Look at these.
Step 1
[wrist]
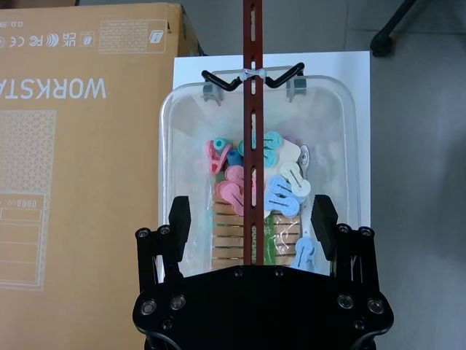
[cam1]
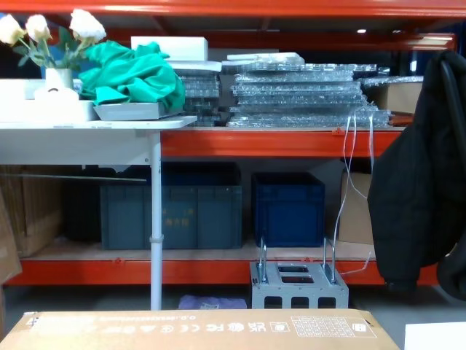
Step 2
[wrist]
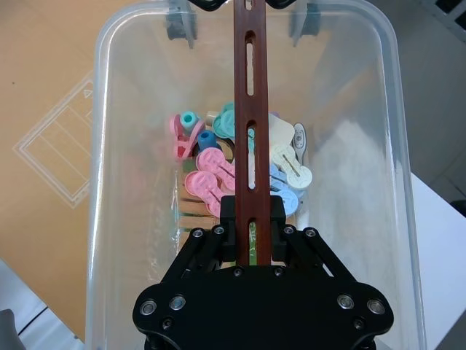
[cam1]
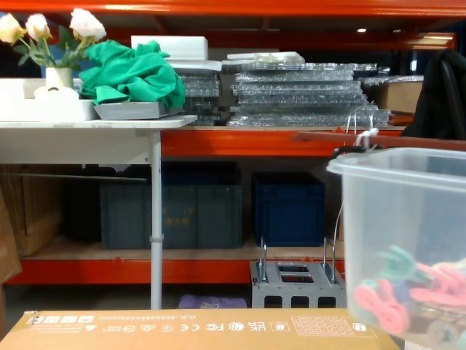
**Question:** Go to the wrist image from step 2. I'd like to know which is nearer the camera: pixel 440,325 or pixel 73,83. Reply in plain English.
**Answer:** Pixel 440,325 is closer.

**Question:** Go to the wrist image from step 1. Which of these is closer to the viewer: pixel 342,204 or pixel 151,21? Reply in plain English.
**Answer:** I'd say pixel 342,204.

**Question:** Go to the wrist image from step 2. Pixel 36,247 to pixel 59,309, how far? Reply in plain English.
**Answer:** ~0.106 metres

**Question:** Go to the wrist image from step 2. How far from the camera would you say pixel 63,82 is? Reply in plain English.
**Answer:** Maybe 0.487 metres.

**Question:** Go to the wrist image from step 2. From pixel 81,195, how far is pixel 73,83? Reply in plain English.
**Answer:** 0.193 metres

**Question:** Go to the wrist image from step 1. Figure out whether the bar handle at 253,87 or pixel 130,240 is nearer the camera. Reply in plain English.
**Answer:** Closer: the bar handle at 253,87

